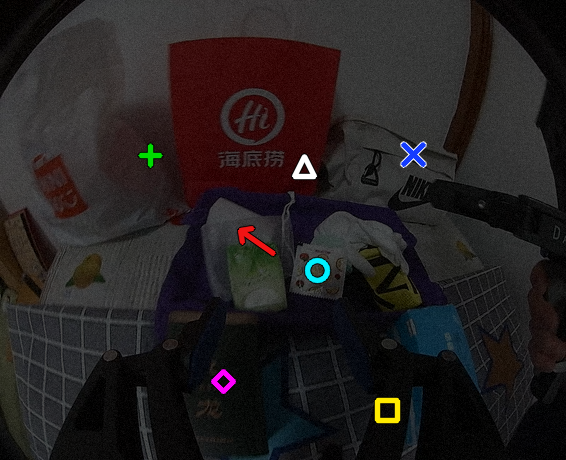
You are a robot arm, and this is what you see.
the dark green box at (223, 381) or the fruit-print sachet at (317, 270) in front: the dark green box
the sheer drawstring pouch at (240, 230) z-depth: 23.7 cm
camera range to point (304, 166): 32.4 cm
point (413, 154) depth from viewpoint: 33.0 cm
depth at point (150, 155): 25.9 cm
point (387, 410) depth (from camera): 4.3 cm
